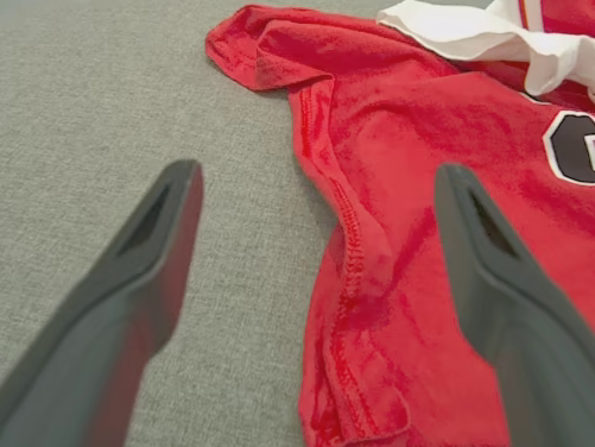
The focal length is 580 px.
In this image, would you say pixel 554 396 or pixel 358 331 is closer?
pixel 554 396

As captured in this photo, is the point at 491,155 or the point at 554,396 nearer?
the point at 554,396

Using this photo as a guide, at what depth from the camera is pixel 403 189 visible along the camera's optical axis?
0.243 metres

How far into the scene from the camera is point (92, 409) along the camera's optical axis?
7.1cm

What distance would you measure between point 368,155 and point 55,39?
0.784ft

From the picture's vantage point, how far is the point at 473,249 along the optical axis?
0.273 feet

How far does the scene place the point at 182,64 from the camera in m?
0.337

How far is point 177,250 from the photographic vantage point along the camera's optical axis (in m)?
0.091

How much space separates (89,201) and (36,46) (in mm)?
167

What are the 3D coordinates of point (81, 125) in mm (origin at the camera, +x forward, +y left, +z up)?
(293, 111, 51)

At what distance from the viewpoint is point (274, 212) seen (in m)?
0.251

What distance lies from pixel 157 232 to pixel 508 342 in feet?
0.171

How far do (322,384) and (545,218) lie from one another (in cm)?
12.4

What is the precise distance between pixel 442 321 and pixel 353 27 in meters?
0.166

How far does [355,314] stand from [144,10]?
30.3cm

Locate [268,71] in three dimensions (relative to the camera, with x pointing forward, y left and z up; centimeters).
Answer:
(30.5, 1.5, 8.2)

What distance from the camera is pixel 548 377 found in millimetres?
67

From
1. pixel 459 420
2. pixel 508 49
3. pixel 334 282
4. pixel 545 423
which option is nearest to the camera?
pixel 545 423

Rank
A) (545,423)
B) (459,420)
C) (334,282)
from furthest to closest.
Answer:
(334,282) → (459,420) → (545,423)

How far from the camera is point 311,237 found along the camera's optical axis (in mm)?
243

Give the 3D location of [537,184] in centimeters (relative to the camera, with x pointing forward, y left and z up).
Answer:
(25.5, -10.7, 1.7)

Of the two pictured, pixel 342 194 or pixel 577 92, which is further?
pixel 577 92

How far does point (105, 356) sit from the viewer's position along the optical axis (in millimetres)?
75
